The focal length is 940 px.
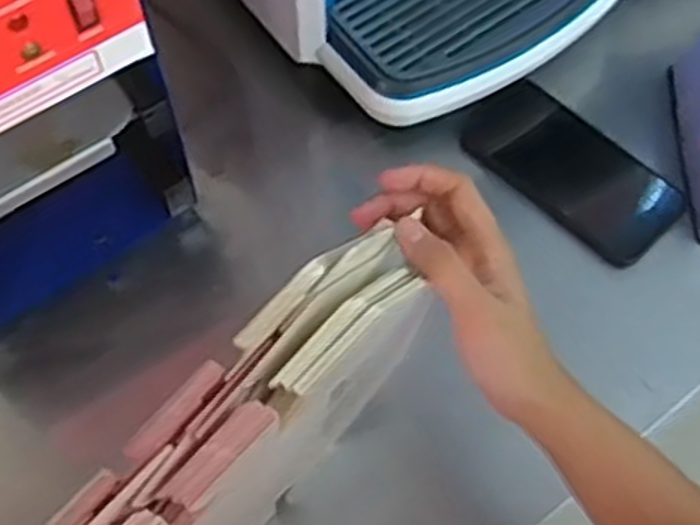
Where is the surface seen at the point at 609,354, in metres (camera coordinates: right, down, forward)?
(0.190, 0.067, 0.695)

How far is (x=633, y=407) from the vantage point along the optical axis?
0.680 meters

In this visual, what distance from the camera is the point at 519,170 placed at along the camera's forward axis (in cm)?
74.9

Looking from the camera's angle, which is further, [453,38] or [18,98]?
[453,38]

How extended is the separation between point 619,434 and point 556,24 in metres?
0.379

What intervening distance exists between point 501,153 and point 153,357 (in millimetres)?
317

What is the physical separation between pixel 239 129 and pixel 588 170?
0.350 meters

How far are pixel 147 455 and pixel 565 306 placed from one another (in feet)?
1.390

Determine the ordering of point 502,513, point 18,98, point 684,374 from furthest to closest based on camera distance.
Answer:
point 502,513, point 684,374, point 18,98

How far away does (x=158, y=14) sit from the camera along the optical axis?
2.844ft

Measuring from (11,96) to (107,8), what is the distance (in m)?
0.071

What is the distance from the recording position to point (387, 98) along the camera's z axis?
694 millimetres

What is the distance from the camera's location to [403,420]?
0.750 m

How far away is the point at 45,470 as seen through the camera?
27.25 inches

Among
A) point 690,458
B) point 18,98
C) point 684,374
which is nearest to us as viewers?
point 18,98

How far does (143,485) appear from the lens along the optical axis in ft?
1.182

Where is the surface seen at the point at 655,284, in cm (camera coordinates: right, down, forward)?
(22.8, 1.6, 70.9)

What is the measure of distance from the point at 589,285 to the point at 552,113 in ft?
0.491

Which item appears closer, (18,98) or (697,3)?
(18,98)

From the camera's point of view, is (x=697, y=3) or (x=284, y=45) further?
(x=697, y=3)

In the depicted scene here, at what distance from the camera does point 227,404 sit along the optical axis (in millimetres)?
373

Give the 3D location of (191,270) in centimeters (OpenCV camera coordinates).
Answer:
(-12.7, 0.7, 75.4)

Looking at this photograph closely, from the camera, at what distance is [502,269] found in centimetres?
47.3
